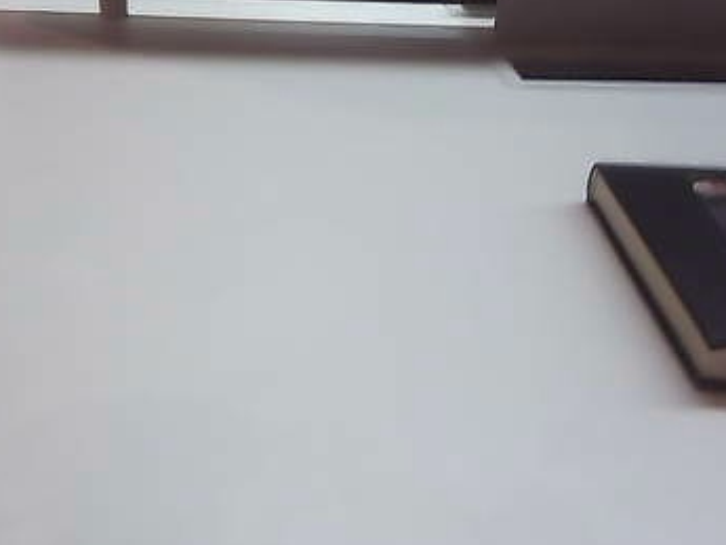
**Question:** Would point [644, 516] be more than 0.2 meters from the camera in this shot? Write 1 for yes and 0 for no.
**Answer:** 1

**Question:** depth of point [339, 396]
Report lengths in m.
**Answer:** Looking through the camera, point [339, 396] is about 0.374 meters away.

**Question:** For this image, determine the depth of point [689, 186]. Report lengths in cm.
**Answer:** Point [689, 186] lies at roughly 51.7 centimeters from the camera.

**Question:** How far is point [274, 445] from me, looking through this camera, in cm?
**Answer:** Point [274, 445] is at a depth of 34.5 centimeters.

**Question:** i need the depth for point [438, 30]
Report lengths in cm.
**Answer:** Point [438, 30] is at a depth of 82.3 centimeters.

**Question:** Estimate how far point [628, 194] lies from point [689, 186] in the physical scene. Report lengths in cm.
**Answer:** The real-world distance between point [689, 186] and point [628, 194] is approximately 3.7 centimeters.

